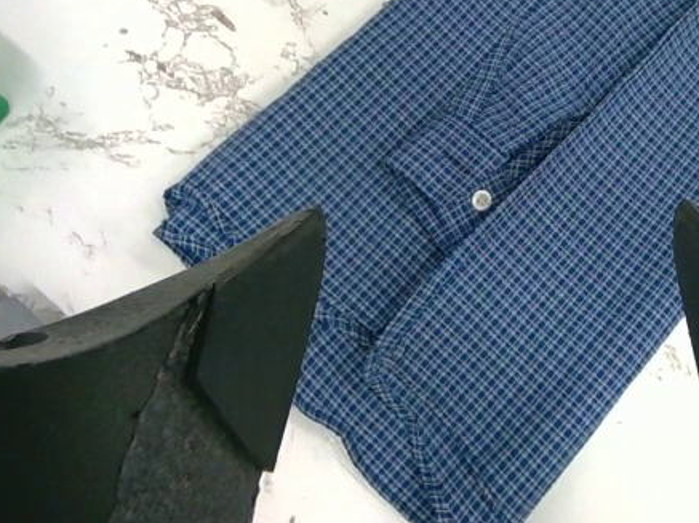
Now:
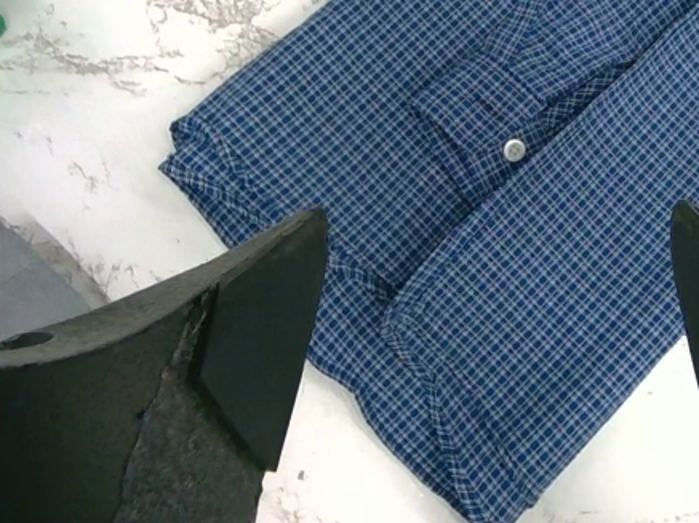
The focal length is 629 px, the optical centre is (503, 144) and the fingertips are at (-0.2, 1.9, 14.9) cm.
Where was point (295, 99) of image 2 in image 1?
[278, 164]
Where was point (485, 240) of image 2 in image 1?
[458, 285]
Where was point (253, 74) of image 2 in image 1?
[239, 142]
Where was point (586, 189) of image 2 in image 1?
[550, 233]
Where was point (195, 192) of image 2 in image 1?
[188, 254]
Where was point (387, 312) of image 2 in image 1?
[369, 357]
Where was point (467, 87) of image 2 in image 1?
[436, 144]
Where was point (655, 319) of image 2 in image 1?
[618, 350]
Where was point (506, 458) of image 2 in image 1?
[485, 490]
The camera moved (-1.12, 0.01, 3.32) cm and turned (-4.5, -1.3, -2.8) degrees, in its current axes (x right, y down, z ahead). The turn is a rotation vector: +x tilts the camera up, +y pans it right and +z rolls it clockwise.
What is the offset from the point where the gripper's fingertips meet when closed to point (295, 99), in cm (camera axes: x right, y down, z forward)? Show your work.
Same point in image 1: (278, 164)
Lens distortion: small
Corrected for the turn = (278, 164) rotated by (4.5, 1.3, 2.8) degrees = (294, 104)
Disparity in y = 104 − 99 = 5 px, too small to triangulate
Depth ≈ 33.7 cm
Right of the camera = (x − centre x) × depth / focal length = (295 − 503) × 33.7 / 629 = -11.1 cm
Down from the camera = (y − centre y) × depth / focal length = (99 − 144) × 33.7 / 629 = -2.4 cm
Offset = (right, down, depth) − fingertips = (-11.1, -2.4, 33.7) − (-0.2, 1.9, 14.9) = (-10.9, -4.3, 18.8) cm
If I closed now, would that point be between the fingertips? no
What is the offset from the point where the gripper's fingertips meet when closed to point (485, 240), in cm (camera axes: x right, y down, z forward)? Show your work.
Same point in image 1: (458, 285)
Lens distortion: small
Corrected for the turn = (458, 285) rotated by (4.5, 1.3, 2.8) degrees = (467, 232)
Disparity in x = 467 − 485 = -18 px
Pixels from centre = 467 − 503 = -36 px
Depth = (focal length × move right − pixels from centre × move ahead) / disparity = (629 × (-1.12) − (-36) × 3.32) / (-18) = (-704.48 − (-119.52)) / (-18) = -584.96 / (-18) = 32.5 cm
Right of the camera = (x − centre x) × depth / focal length = (485 − 503) × 32.5 / 629 = -0.9 cm
Down from the camera = (y − centre y) × depth / focal length = (240 − 144) × 32.5 / 629 = 5.0 cm
Offset = (right, down, depth) − fingertips = (-0.9, 5.0, 32.5) − (-0.2, 1.9, 14.9) = (-0.7, 3.1, 17.6) cm
If I closed now, would that point be between the fingertips? no
